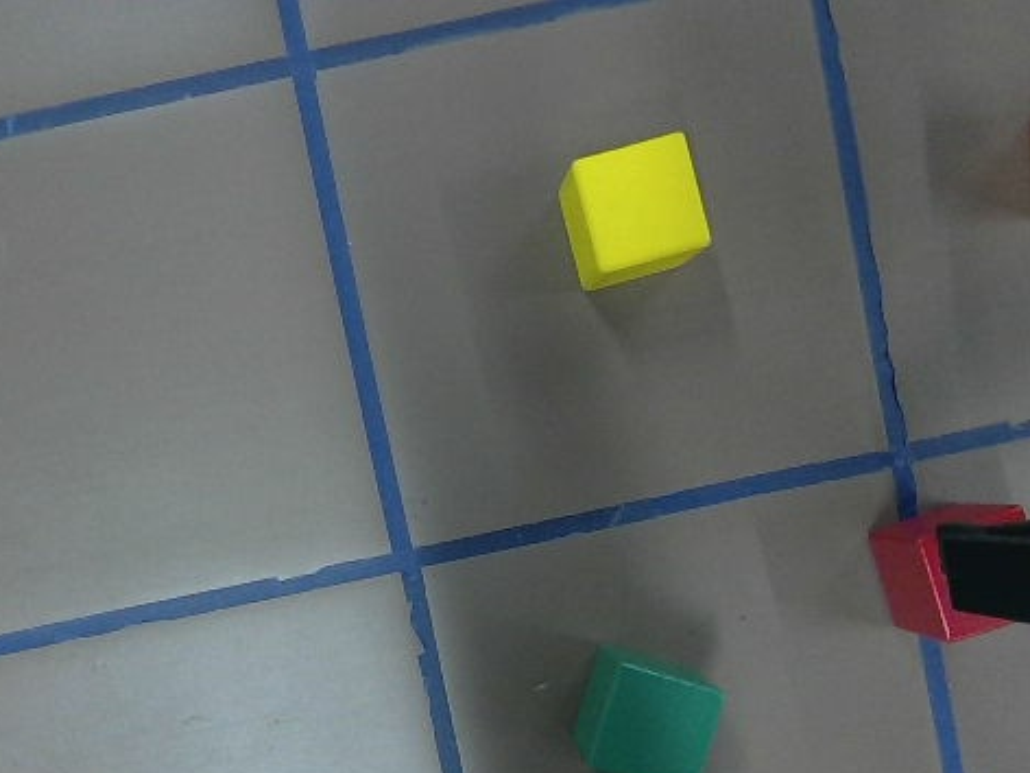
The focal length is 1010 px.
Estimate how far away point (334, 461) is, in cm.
48.5
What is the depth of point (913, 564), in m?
0.45
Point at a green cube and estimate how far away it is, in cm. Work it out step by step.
Position in the image: (649, 719)
Edge pixels: (583, 702), (713, 740)
Span in pixels = √((713 - 583)² + (740 - 702)²) = 135 px
Real span ≈ 5.9 cm
Depth = focal length · real span / span in pixels = 1010 · 5.9 / 135 = 44.1 cm
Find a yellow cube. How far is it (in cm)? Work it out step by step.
Position in the image: (629, 199)
Edge pixels: (617, 150), (651, 274)
Span in pixels = √((651 - 617)² + (274 - 150)²) = 129 px
Real span ≈ 5.4 cm
Depth = focal length · real span / span in pixels = 1010 · 5.4 / 129 = 42.3 cm
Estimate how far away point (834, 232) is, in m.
0.48
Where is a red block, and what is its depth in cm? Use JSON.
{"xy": [906, 549], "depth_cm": 45.3}
